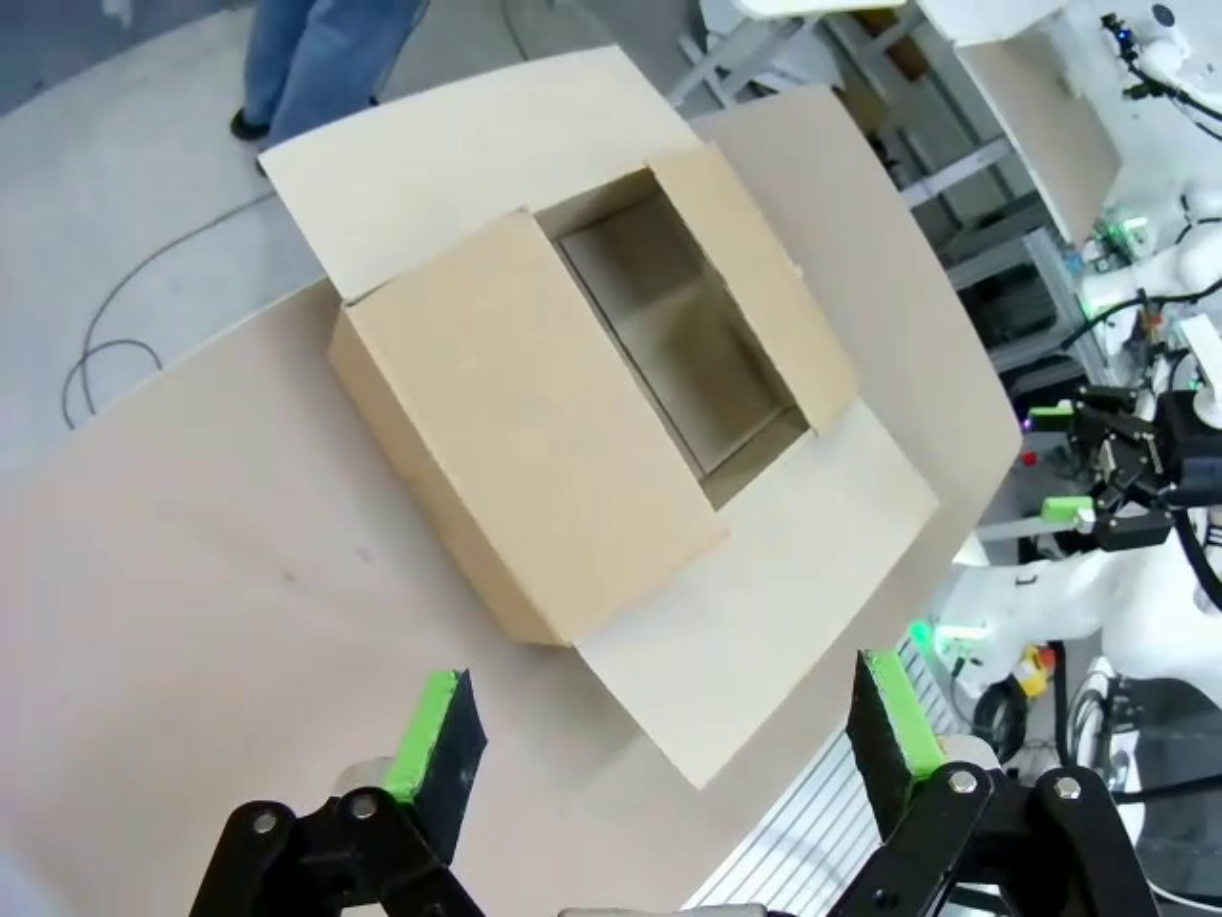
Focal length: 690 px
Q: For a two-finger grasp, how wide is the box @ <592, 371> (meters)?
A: 0.234 meters
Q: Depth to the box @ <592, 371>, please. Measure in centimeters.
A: 40.6 centimeters
